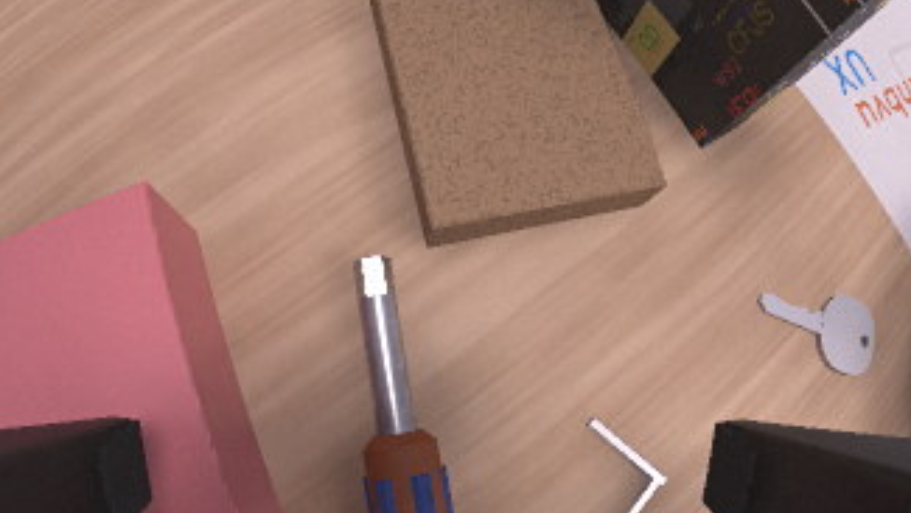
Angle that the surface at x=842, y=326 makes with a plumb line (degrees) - 90 deg
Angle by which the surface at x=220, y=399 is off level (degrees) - 90 deg
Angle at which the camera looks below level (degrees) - 74 deg
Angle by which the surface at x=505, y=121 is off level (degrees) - 0 deg
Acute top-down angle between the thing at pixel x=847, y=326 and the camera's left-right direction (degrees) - 18 deg
